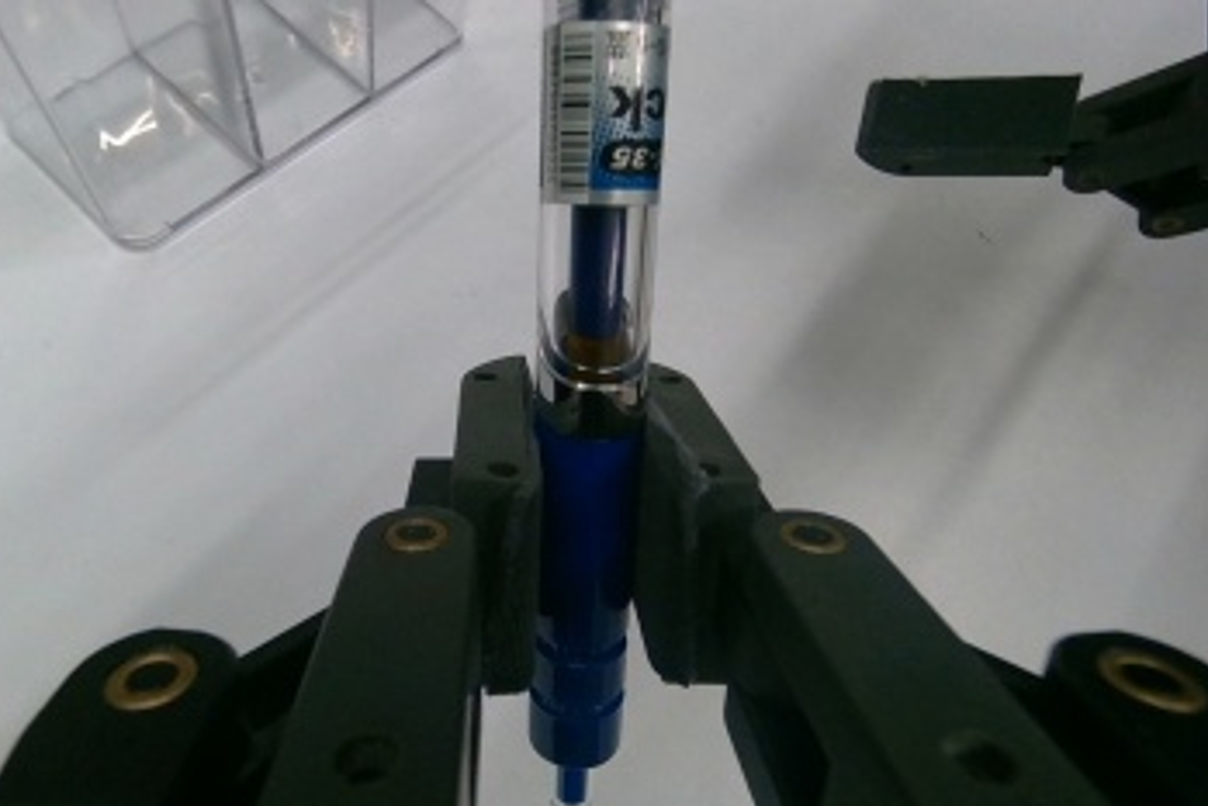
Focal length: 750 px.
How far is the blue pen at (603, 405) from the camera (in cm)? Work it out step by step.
Real span ≈ 1.4 cm
Edge pixels: (536, 403), (643, 407)
Span in the image = √((643 − 536)² + (407 − 403)²) = 107 px
Distance = focal length × real span ÷ span in the image = 750 × 1.4 ÷ 107 = 9.8 cm
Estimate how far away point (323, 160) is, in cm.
21.7
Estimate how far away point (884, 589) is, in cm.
6.6
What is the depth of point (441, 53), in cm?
24.0
